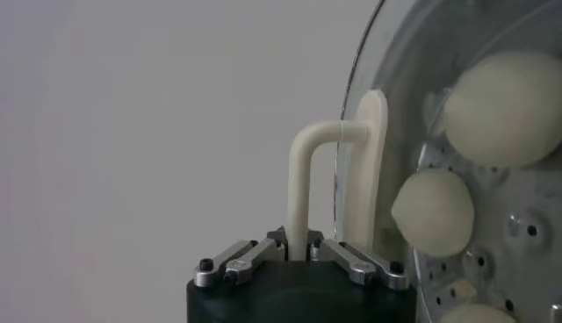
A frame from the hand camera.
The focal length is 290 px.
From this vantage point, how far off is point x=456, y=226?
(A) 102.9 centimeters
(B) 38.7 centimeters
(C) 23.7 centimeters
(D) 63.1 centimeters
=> C
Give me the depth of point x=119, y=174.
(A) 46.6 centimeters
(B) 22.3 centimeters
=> A
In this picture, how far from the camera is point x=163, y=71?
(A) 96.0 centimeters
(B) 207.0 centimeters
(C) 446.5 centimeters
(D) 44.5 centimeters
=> D
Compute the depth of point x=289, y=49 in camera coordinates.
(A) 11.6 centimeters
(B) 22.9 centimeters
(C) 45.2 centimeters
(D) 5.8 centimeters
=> C
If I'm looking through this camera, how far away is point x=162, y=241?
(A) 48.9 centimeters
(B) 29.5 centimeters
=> A
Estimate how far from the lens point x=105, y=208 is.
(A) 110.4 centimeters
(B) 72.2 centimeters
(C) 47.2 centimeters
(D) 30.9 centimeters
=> C
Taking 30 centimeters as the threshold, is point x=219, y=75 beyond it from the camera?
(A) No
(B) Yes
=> B
